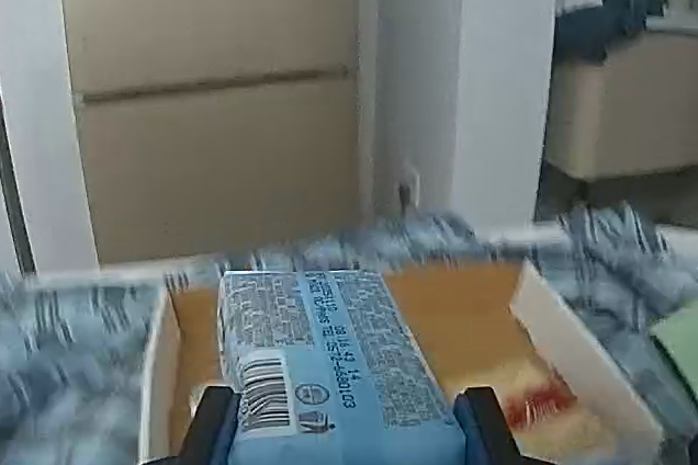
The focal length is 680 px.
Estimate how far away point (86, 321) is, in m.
0.435
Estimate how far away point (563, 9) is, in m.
1.443
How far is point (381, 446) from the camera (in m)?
0.106
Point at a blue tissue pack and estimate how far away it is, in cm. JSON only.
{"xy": [346, 443], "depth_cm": 10.6}
